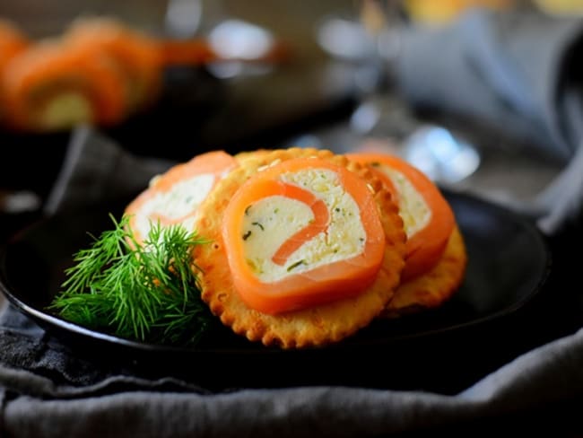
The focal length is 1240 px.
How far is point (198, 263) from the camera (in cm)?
34.3
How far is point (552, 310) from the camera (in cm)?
37.3
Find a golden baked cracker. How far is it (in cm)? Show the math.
Position in the image: (306, 319)
Opposite edges: (196, 249), (395, 286)
Size in the image = √((395 - 196)² + (286 - 249)²) = 202 px
Actual size ≈ 5.5 cm
Depth = focal length × actual size / size in the image = 1240 × 5.5 / 202 = 33.8 cm
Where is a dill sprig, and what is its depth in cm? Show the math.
Position in the image: (137, 286)
Opposite edges: (65, 279), (198, 292)
Size in the image = √((198 - 65)² + (292 - 279)²) = 134 px
Actual size ≈ 3.7 cm
Depth = focal length × actual size / size in the image = 1240 × 3.7 / 134 = 34.2 cm
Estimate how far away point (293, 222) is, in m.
0.343
